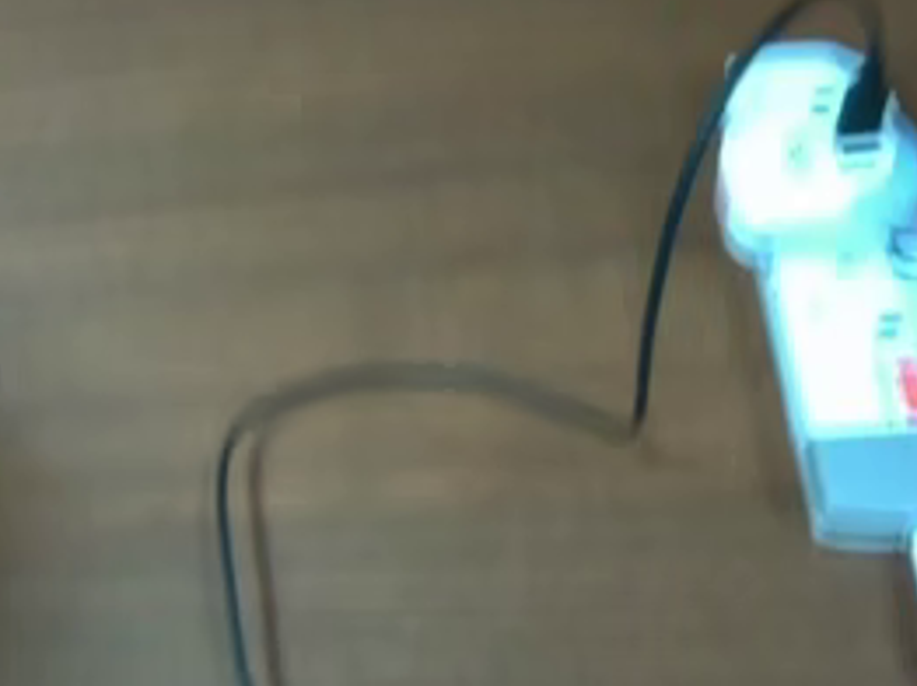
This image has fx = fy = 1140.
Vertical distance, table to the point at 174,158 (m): 0.000
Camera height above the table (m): 0.389
